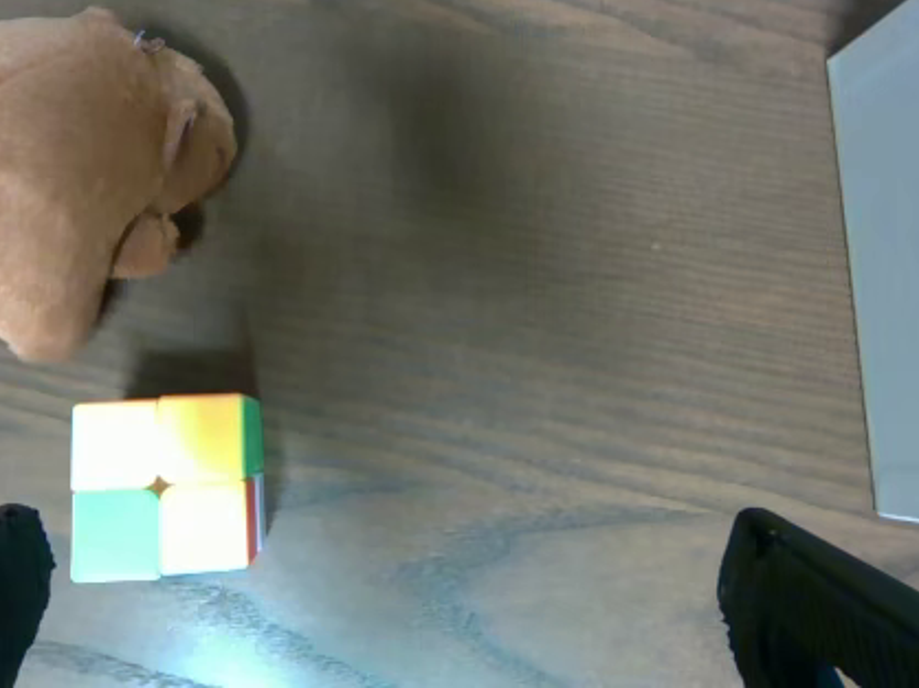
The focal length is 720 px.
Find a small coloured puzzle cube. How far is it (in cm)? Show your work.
Location: (165, 453)
Opposite edges: (167, 396), (167, 574)
Apparent size = 574 - 396 = 178 px
Physical size ~ 4.9 cm
Distance = focal length * physical size / apparent size = 720 * 4.9 / 178 = 19.8 cm
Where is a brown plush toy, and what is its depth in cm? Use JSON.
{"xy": [25, 159], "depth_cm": 18.6}
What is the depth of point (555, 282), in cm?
27.2
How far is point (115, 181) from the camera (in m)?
0.20
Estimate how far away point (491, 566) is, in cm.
25.1
